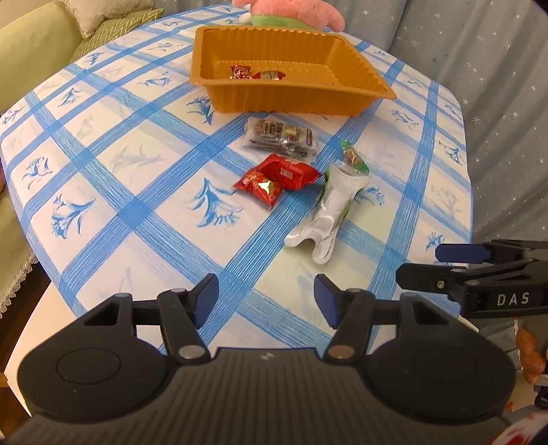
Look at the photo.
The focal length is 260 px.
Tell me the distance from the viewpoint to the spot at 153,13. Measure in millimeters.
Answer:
766 millimeters
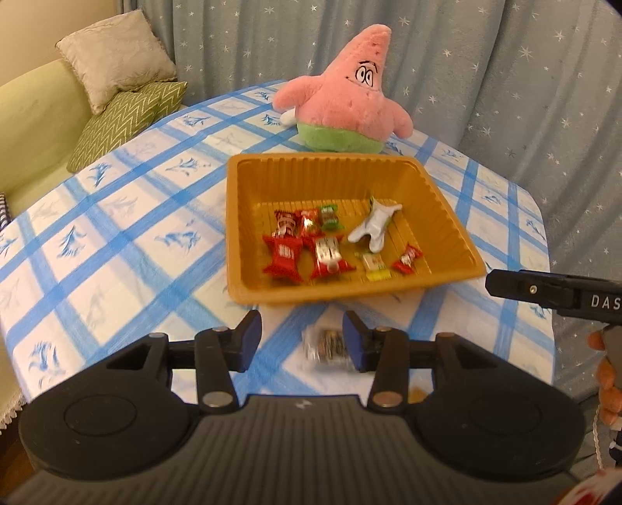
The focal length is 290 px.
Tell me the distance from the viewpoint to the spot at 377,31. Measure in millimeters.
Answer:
362 millimeters
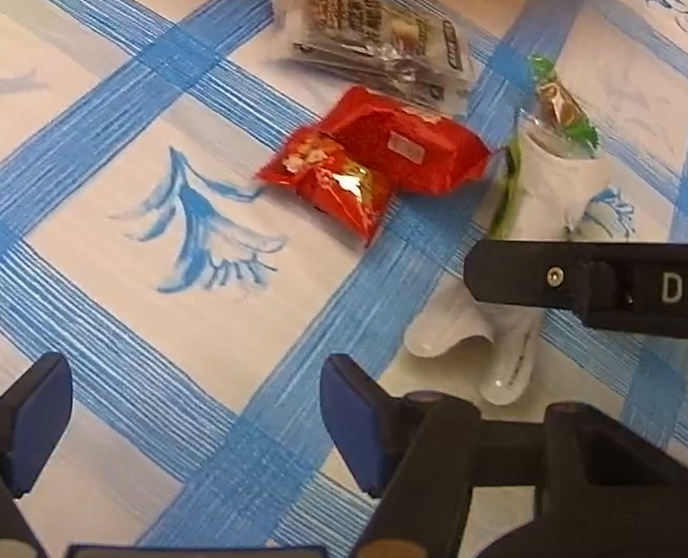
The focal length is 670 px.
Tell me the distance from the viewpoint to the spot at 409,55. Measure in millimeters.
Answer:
258 millimeters
